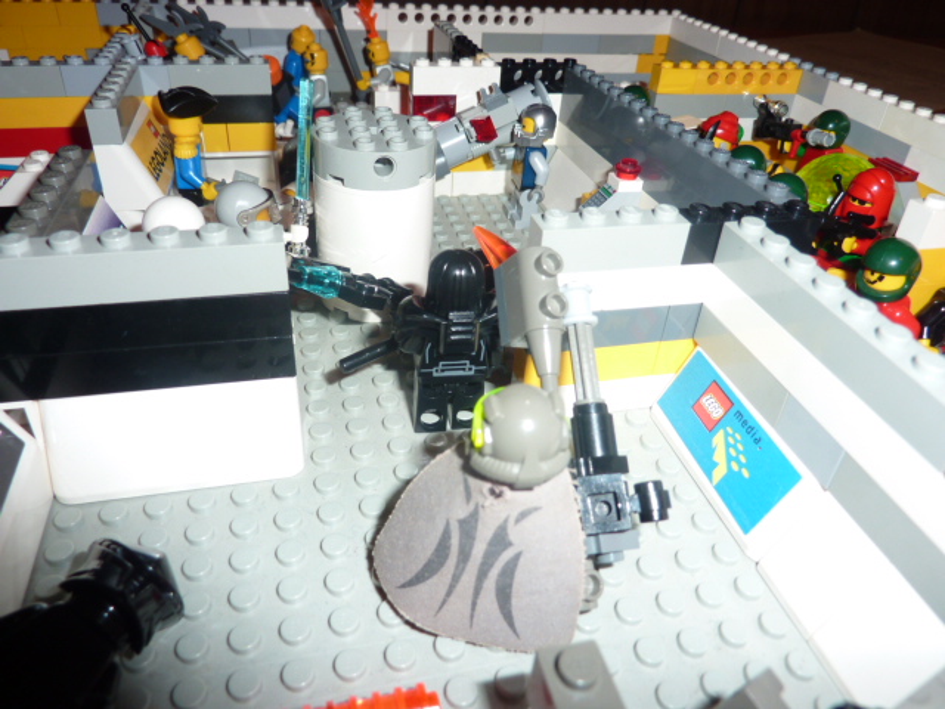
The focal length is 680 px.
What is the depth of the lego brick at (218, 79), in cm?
21.9
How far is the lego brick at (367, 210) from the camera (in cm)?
18.6
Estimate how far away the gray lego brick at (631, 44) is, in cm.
35.4
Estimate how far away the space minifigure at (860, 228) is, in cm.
19.3
